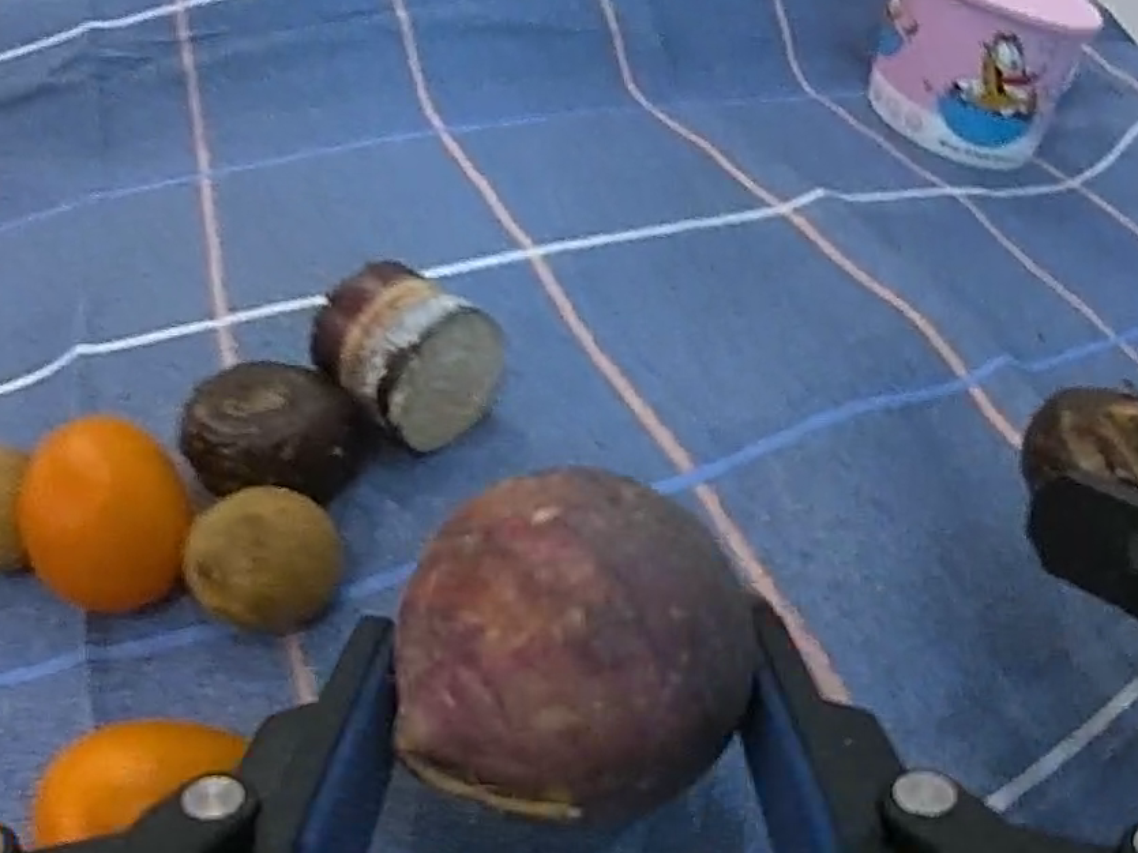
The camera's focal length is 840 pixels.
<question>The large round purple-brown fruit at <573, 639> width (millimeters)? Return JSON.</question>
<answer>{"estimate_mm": 45}</answer>
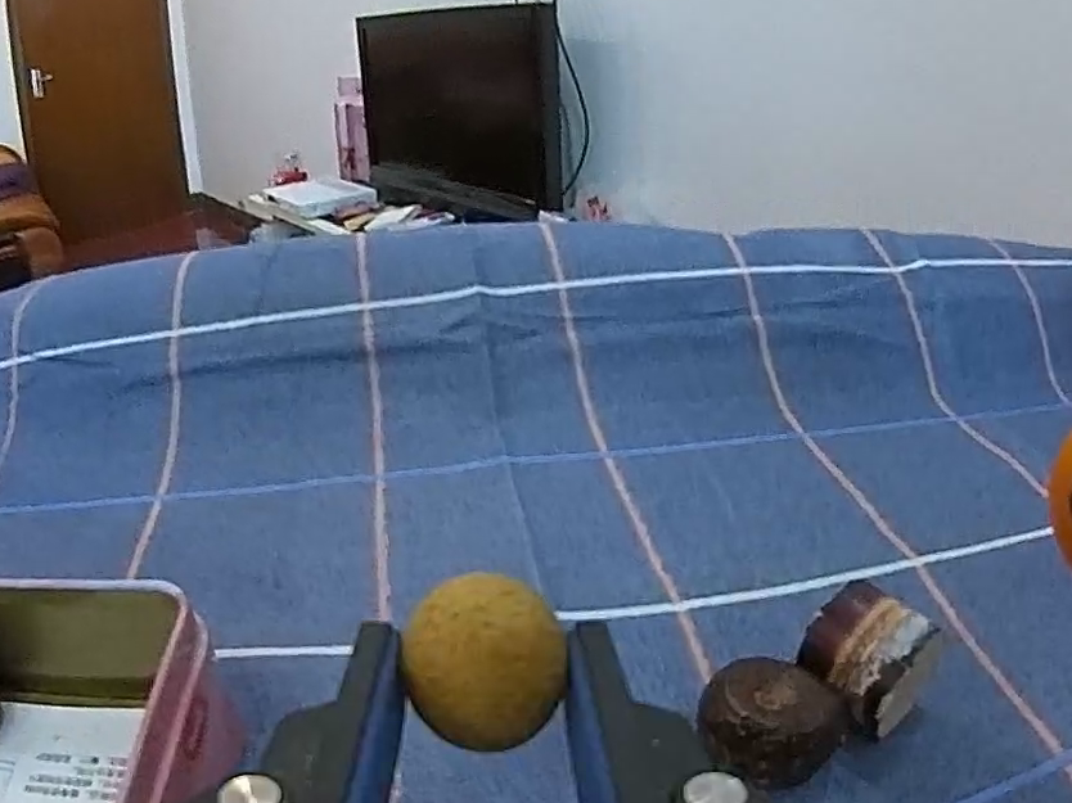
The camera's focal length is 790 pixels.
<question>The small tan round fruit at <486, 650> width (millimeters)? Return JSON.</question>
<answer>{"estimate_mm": 24}</answer>
